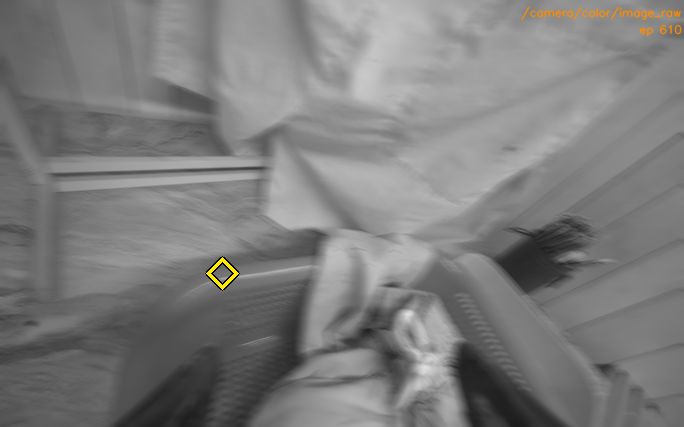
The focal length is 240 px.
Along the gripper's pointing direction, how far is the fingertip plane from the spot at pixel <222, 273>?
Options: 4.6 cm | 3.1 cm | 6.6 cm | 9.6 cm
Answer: 9.6 cm
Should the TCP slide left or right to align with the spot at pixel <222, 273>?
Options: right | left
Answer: left
